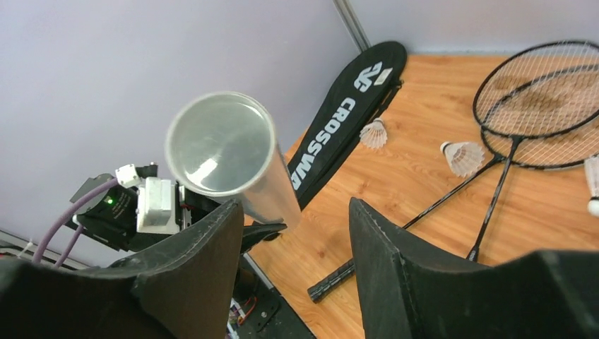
gripper aperture needed for the shuttlecock near x=465, y=153? (Unit: centimeters) A rough figure will do.
Answer: 7
Please tell me the depth of the shuttlecock near x=465, y=153 as seen from the camera. (Unit: centimeters) A rough figure will do.
Answer: 54
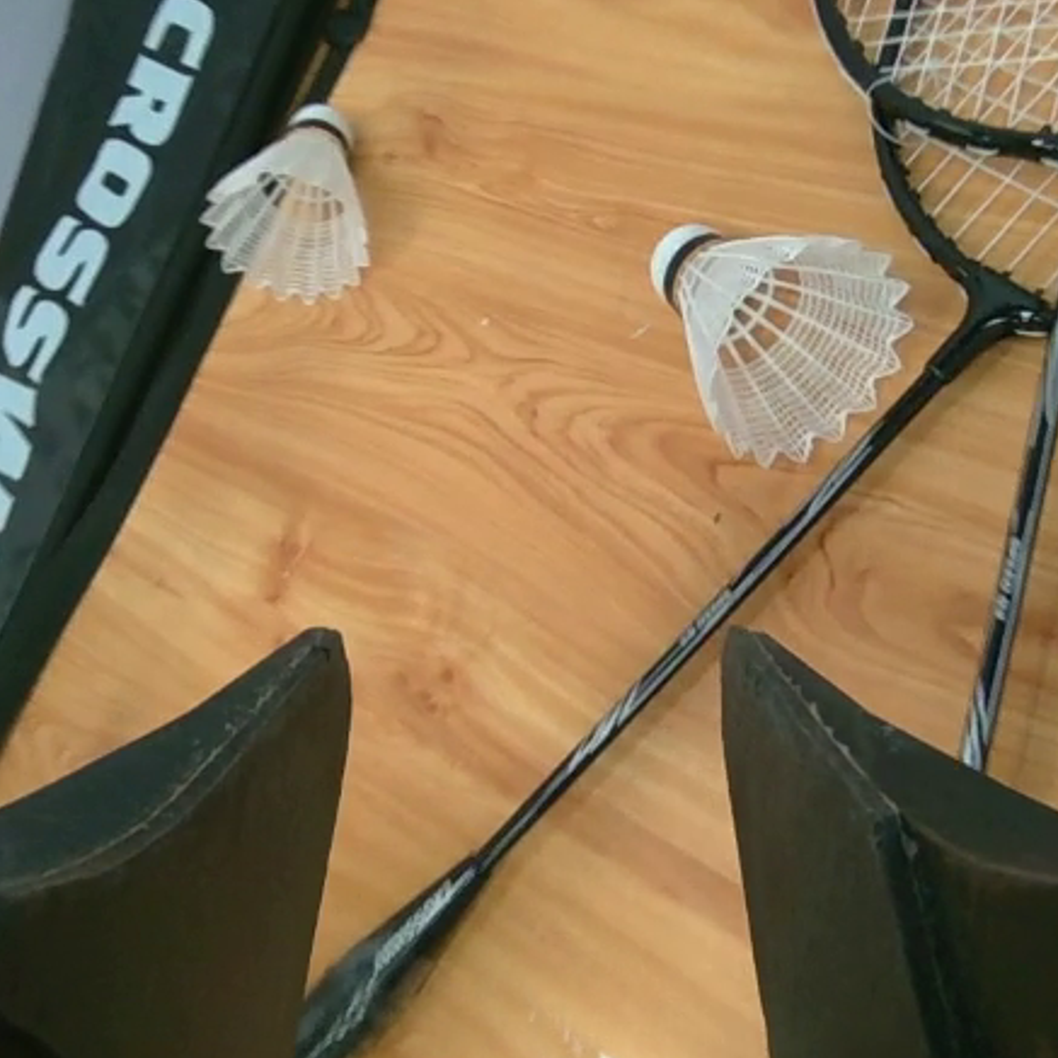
Please tell me the depth of the shuttlecock near x=785, y=301 as seen from the camera. (Unit: centimeters) A rough figure will do.
Answer: 28
